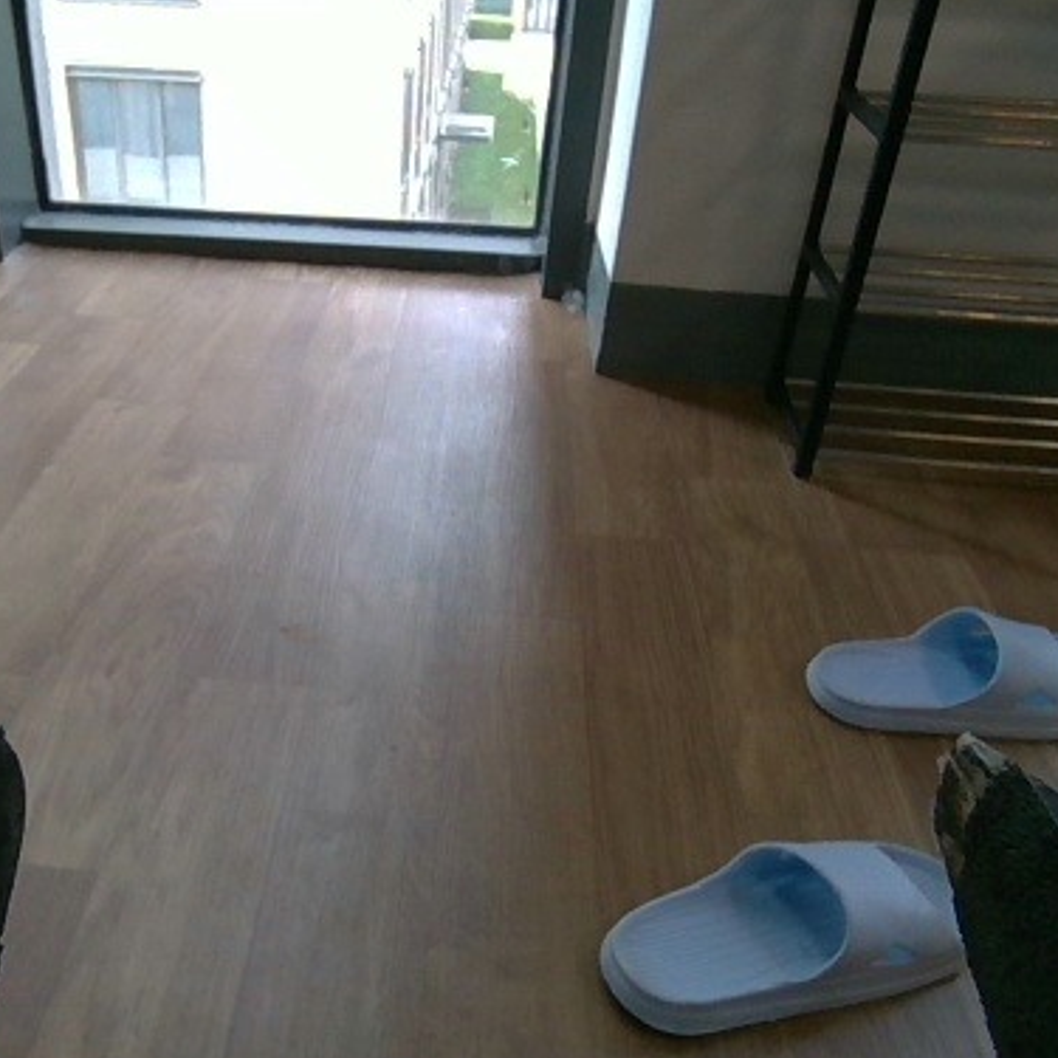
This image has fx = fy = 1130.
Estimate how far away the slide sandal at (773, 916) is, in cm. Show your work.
Actual span ≈ 9.3 cm
Edge pixels: (759, 844), (792, 1013)
Span in the image = sqrt((792 - 759)^2 + (1013 - 844)^2) = 172 px
Depth = focal length * actual span / span in the image = 1130 * 9.3 / 172 = 61.1 cm
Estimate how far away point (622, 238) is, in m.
1.227
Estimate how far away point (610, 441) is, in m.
1.187
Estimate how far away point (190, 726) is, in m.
0.834
